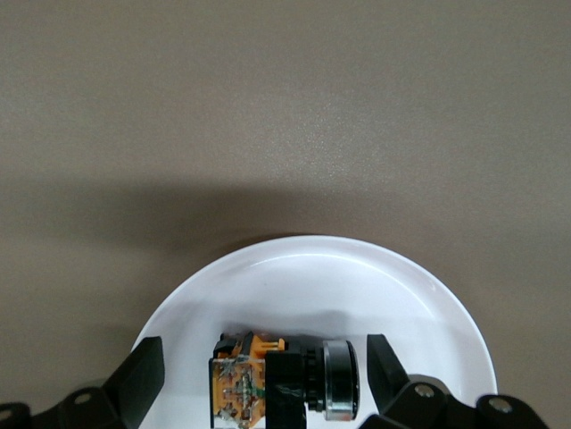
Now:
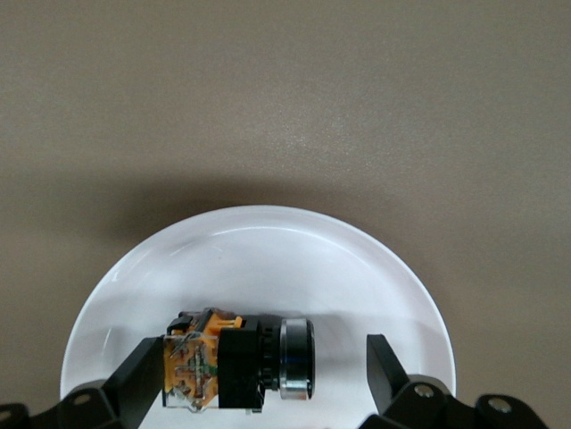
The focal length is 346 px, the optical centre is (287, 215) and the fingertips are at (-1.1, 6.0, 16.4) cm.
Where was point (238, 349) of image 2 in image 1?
[284, 372]
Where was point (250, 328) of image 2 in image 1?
[293, 351]
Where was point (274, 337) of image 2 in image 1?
[318, 359]
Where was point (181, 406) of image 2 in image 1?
[228, 427]
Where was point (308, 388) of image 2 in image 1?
[353, 409]
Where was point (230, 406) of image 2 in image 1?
[276, 427]
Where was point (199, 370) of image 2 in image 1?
[246, 392]
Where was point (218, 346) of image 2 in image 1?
[265, 369]
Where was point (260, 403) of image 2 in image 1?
[305, 425]
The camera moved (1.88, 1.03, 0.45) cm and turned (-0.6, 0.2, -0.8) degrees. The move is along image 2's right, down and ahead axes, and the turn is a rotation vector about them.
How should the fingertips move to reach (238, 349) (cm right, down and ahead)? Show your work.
In image 1: (284, 372)
Lens distortion: small
Corrected for the turn = (284, 372) rotated by (0.6, -0.2, 0.8) degrees = (281, 368)
Shift in x = 281 - 238 = 43 px
Pixels from centre = 281 - 287 = -6 px
Depth = (focal length * move right - pixels from centre * move ahead) / shift = (346 * 1.88 - (-6) * 0.45) / 43 = (650.48 - (-2.7)) / 43 = 653.18 / 43 = 15.2 cm
Right of the camera = (x - centre x) * depth / focal length = (238 - 287) * 15.2 / 346 = -2.2 cm
Down from the camera = (y - centre y) * depth / focal length = (349 - 215) * 15.2 / 346 = 5.9 cm
From the fingertips = (right, down, depth) - fingertips = (-2.2, 5.9, 15.2) - (-1.1, 6.0, 16.4) = (-1.1, -0.1, -1.2) cm
Is that point where the fingertips would close? yes
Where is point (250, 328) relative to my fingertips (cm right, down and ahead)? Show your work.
In image 1: (293, 351)
Lens distortion: small
Corrected for the turn = (293, 351) rotated by (0.6, -0.2, 0.8) degrees = (290, 347)
Shift in x = 290 - 250 = 40 px
Pixels from centre = 290 - 287 = 3 px
Depth = (focal length * move right - pixels from centre * move ahead) / shift = (346 * 1.88 - 3 * 0.45) / 40 = (650.48 - 1.35) / 40 = 649.13 / 40 = 16.2 cm
Right of the camera = (x - centre x) * depth / focal length = (250 - 287) * 16.2 / 346 = -1.7 cm
Down from the camera = (y - centre y) * depth / focal length = (328 - 215) * 16.2 / 346 = 5.3 cm
From the fingertips = (right, down, depth) - fingertips = (-1.7, 5.3, 16.2) - (-1.1, 6.0, 16.4) = (-0.6, -0.7, -0.2) cm
Is that point where the fingertips would close? yes
